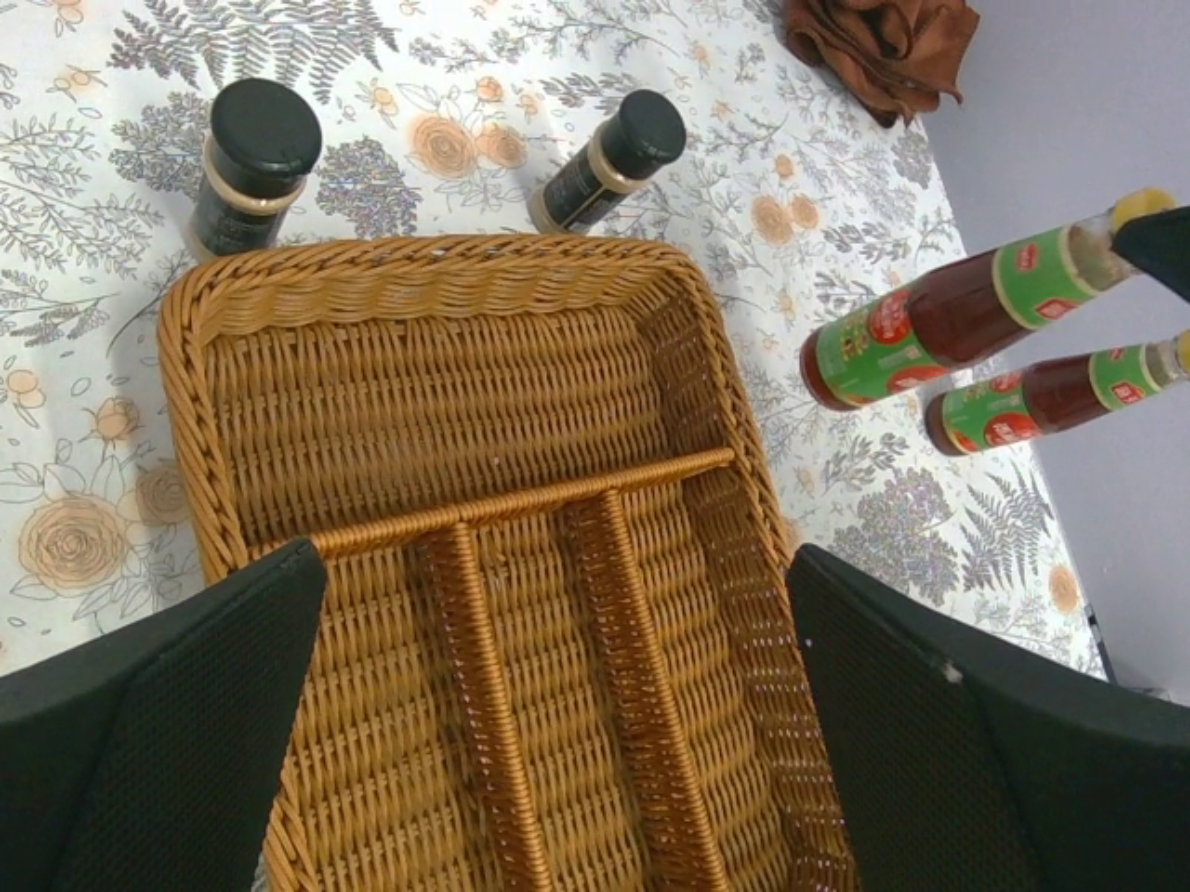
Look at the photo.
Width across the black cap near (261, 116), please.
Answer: Just about 3.9 cm.
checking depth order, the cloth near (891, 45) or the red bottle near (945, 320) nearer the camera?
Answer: The nearer one is the red bottle.
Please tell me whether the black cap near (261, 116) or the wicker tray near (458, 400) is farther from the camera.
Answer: The wicker tray is farther.
